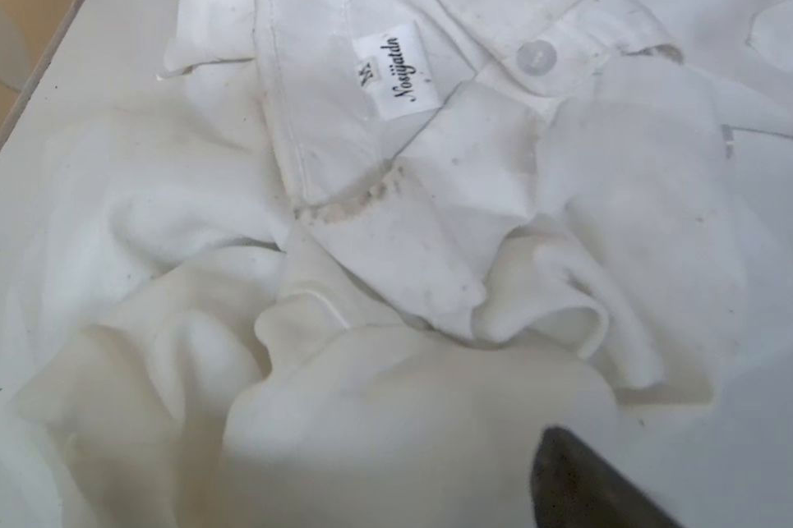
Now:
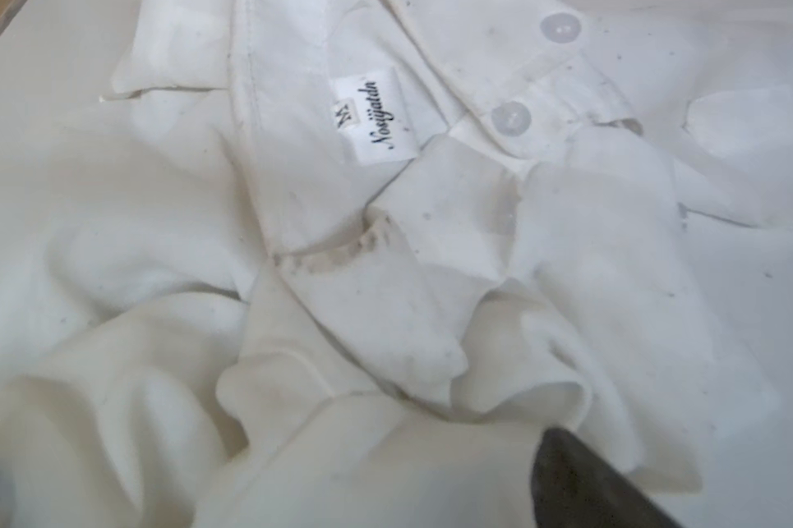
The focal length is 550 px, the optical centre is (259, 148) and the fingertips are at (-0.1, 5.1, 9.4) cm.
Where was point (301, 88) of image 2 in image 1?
[324, 52]
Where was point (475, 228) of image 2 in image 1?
[502, 169]
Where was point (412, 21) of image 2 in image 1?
out of view
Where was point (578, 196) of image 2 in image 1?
[606, 129]
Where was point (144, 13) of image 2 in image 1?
out of view
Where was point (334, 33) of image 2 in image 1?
out of view
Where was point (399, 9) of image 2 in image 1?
out of view
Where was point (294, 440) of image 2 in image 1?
[308, 365]
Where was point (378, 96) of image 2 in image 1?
[400, 51]
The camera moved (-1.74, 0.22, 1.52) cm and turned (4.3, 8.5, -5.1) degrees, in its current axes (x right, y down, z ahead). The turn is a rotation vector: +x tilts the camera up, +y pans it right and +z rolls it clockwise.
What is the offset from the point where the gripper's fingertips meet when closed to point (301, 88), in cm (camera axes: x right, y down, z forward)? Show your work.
Match in image 1: (324, 52)
Lens distortion: small
Without the rotation = (324, 52) rotated by (-4.3, -8.5, 5.1) degrees = (248, 97)
Shift in x = 248 - 301 = -53 px
Pixels from centre = 248 - 259 = -11 px
Depth = (focal length · move right - pixels from centre · move ahead) / shift = (550 · (-1.74) - (-11) · 1.52) / (-53) = (-957 - (-16.72)) / (-53) = -940.28 / (-53) = 17.7 cm
Right of the camera = (x - centre x) · depth / focal length = (301 - 259) · 17.7 / 550 = 1.4 cm
Down from the camera = (y - centre y) · depth / focal length = (88 - 148) · 17.7 / 550 = -1.9 cm
From the fingertips = (right, down, depth) - fingertips = (1.4, -1.9, 17.7) - (-0.1, 5.1, 9.4) = (1.5, -7.0, 8.3) cm
If I closed now, would that point be between the fingertips? no
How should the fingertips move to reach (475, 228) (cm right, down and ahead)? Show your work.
Match in image 1: (502, 169)
Lens distortion: small
Without the rotation = (502, 169) rotated by (-4.3, -8.5, 5.1) degrees = (407, 225)
Shift in x = 407 - 475 = -68 px
Pixels from centre = 407 - 259 = 148 px
Depth = (focal length · move right - pixels from centre · move ahead) / shift = (550 · (-1.74) - 148 · 1.52) / (-68) = (-957 - 224.96) / (-68) = -1181.96 / (-68) = 17.4 cm
Right of the camera = (x - centre x) · depth / focal length = (475 - 259) · 17.4 / 550 = 6.8 cm
Down from the camera = (y - centre y) · depth / focal length = (228 - 148) · 17.4 / 550 = 2.5 cm
From the fingertips = (right, down, depth) - fingertips = (6.8, 2.5, 17.4) - (-0.1, 5.1, 9.4) = (6.9, -2.6, 8.0) cm
If I closed now, would that point be between the fingertips? no
